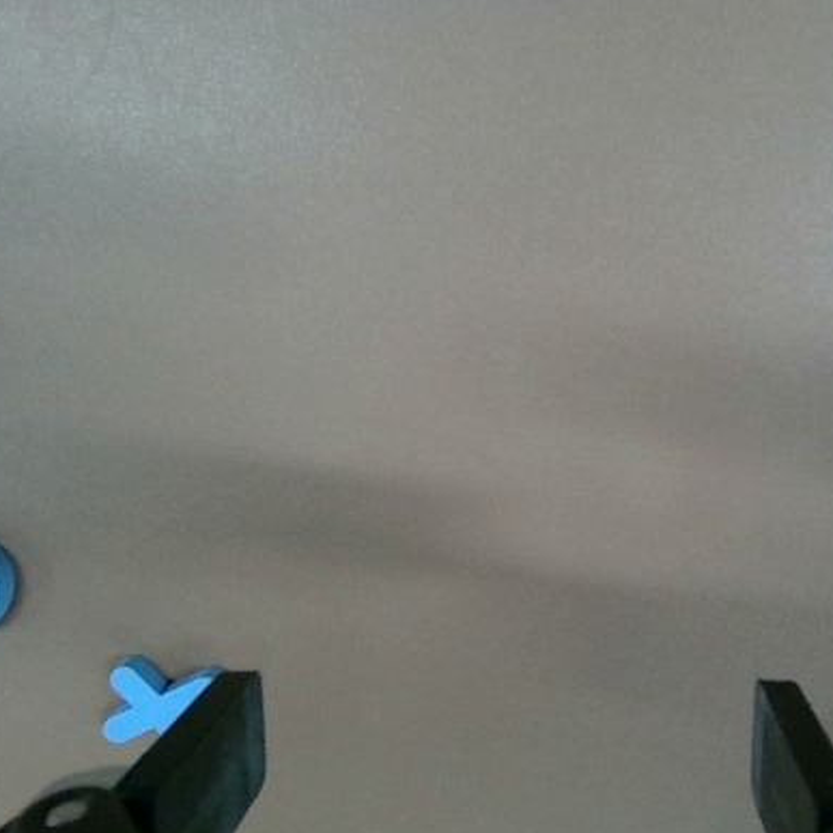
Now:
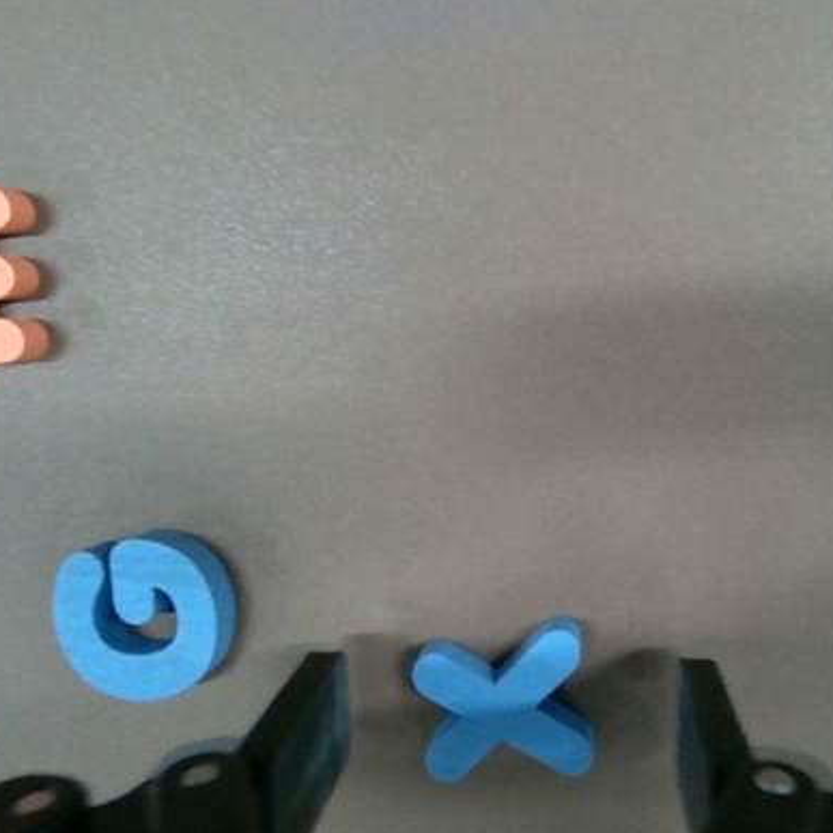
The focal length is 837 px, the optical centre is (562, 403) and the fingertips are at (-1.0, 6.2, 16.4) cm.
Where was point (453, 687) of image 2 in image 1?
[134, 691]
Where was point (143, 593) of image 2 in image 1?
out of view
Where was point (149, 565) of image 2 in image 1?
out of view
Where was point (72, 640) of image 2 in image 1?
out of view
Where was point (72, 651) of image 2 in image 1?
out of view
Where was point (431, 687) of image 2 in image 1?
[120, 686]
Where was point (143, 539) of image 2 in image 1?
out of view
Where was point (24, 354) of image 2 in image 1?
out of view
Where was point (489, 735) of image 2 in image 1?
[146, 723]
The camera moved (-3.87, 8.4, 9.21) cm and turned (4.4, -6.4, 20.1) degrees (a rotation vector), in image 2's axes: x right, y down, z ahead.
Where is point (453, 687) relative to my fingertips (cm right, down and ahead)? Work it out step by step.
Same point in image 1: (134, 691)
Lens distortion: small
Without the rotation = (134, 691) rotated by (-4.4, 6.4, -20.1) degrees = (364, 864)
Disparity in y = 864 − 687 = 177 px
Pixels from centre = 864 − 403 = 461 px
Depth = (focal length × move down − pixels from centre × move ahead) / disparity = (837 × 8.4 − 461 × 9.21) / 177 = (7030.8 − 4245.81) / 177 = 2784.99 / 177 = 15.7 cm
Right of the camera = (x − centre x) × depth / focal length = (453 − 562) × 15.7 / 837 = -2.0 cm
Down from the camera = (y − centre y) × depth / focal length = (687 − 403) × 15.7 / 837 = 5.3 cm
Offset = (right, down, depth) − fingertips = (-2.0, 5.3, 15.7) − (-1.0, 6.2, 16.4) = (-1.0, -0.9, -0.7) cm
Between the fingers? yes
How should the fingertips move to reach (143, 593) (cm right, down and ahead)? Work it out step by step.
Same point in image 1: out of view, so can't triangulate
Estimated depth ≈ 15.3 cm
Right of the camera = (x − centre x) × depth / focal length = (143 − 562) × 15.3 / 837 = -7.7 cm
Down from the camera = (y − centre y) × depth / focal length = (593 − 403) × 15.3 / 837 = 3.5 cm
Offset = (right, down, depth) − fingertips = (-7.7, 3.5, 15.3) − (-1.0, 6.2, 16.4) = (-6.7, -2.7, -1.1) cm
Between the fingers? no
